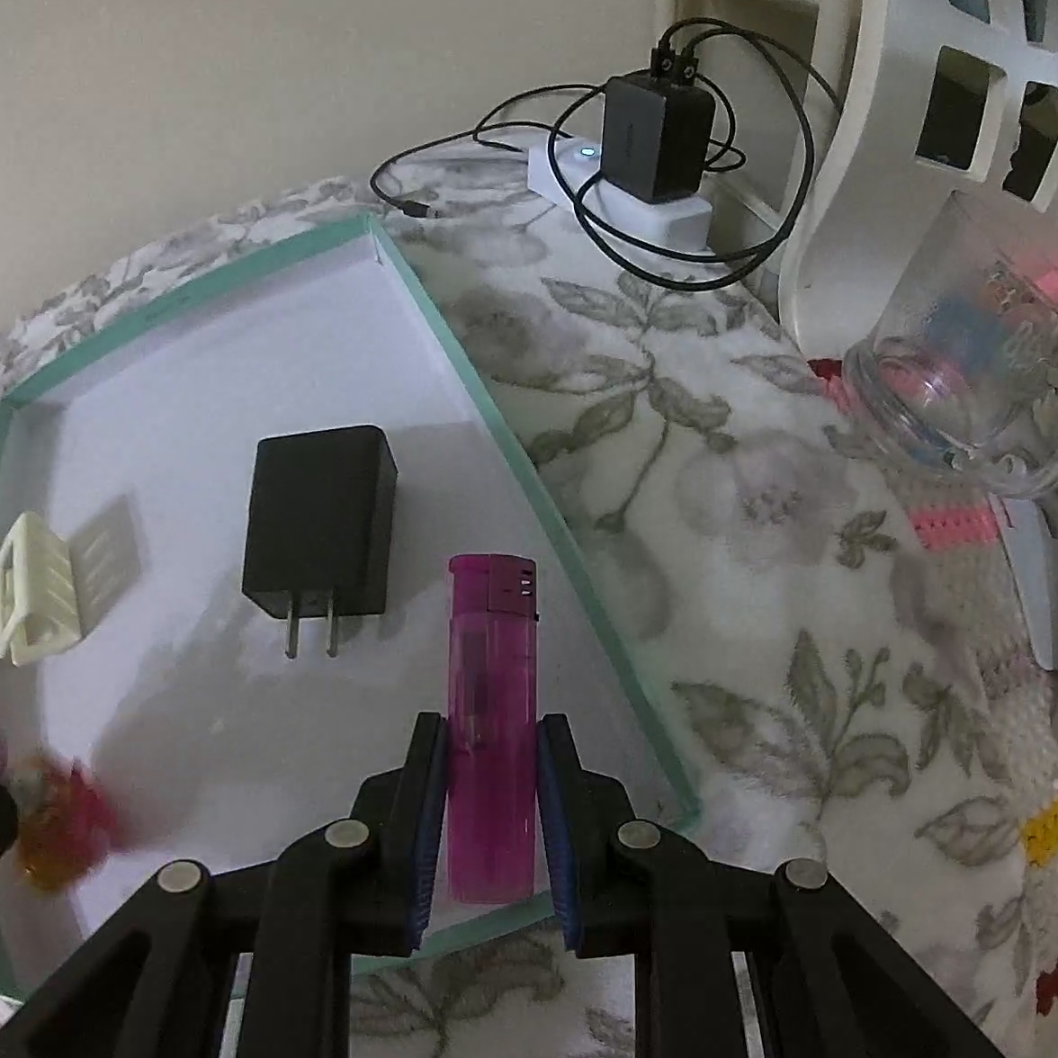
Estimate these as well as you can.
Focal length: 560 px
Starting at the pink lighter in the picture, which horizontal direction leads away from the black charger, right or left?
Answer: Right.
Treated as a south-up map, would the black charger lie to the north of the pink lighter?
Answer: No.
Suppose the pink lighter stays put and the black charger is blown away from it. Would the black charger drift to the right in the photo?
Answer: No.
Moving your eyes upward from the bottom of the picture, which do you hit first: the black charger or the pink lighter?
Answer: The pink lighter.
